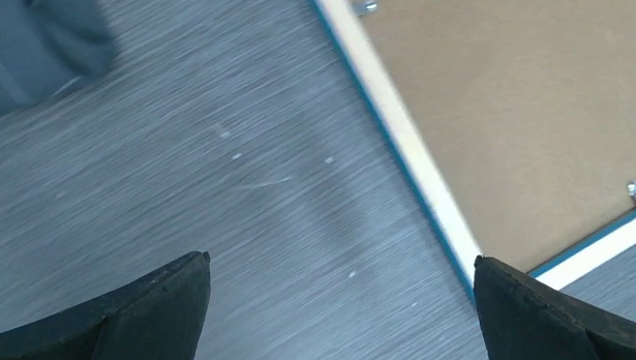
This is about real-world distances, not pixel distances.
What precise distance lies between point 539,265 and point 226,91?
0.223 metres

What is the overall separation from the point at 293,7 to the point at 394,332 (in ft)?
0.693

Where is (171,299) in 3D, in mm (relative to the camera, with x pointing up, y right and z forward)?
(-31, -38, 117)

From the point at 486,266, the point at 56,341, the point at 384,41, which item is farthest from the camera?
the point at 384,41

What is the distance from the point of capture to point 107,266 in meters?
0.274

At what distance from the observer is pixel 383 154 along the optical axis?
279mm

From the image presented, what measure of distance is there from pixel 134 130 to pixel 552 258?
27.0 centimetres

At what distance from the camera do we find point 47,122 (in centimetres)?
27.2

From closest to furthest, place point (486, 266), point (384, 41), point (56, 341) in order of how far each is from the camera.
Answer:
point (56, 341), point (486, 266), point (384, 41)

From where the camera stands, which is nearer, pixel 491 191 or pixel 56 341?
pixel 56 341

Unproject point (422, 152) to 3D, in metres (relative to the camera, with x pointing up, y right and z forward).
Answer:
(0.016, 0.061, 0.260)

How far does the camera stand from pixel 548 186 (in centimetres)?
27.3

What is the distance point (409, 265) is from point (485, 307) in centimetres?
15.0

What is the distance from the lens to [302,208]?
278mm

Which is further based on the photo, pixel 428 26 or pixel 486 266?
pixel 428 26

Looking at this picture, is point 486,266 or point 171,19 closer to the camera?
point 486,266

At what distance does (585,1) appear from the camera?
271 millimetres

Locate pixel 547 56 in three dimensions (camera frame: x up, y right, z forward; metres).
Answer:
(0.076, 0.142, 0.271)

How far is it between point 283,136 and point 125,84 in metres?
0.097

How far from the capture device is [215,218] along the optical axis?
10.87 inches

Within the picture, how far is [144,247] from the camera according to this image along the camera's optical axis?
0.902 feet

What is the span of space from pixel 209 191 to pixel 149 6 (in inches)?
4.44

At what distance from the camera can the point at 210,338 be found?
0.277 m
